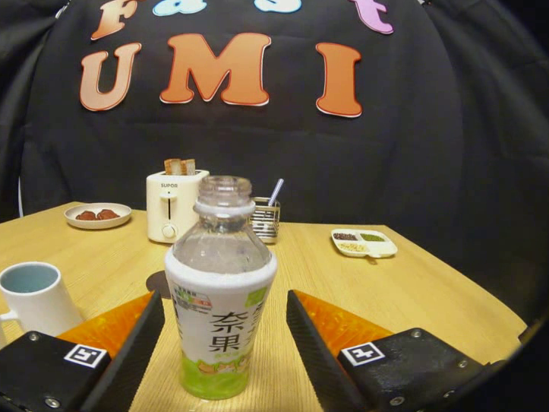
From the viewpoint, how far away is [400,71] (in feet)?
2.169

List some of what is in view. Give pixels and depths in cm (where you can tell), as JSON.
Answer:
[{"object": "dark round coaster", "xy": [156, 283]}, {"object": "cream toaster", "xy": [172, 205], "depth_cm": 42.5}, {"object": "divided dish", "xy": [364, 242], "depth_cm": 53.3}, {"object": "small plate", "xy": [98, 215], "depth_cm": 52.5}, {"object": "wire holder", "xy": [266, 219]}]

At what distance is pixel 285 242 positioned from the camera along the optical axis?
54.4cm

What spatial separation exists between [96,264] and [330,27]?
998 millimetres

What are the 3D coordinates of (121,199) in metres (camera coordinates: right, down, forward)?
(-0.500, -0.020, 0.707)

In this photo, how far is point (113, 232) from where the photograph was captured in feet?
1.527

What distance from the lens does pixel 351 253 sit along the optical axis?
1.579ft

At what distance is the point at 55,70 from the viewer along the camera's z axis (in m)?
0.577

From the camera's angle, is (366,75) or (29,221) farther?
(366,75)

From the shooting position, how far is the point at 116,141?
661 mm

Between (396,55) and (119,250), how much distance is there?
106.2 centimetres

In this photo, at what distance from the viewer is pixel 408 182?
0.725 metres

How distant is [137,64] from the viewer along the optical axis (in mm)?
605

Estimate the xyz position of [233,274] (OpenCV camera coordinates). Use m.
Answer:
(-0.018, 0.037, 0.110)

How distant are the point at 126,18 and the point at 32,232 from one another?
96.1 cm

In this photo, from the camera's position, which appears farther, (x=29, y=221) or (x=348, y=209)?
(x=348, y=209)

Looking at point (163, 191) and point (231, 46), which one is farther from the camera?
point (231, 46)

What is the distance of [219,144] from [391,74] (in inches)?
25.33
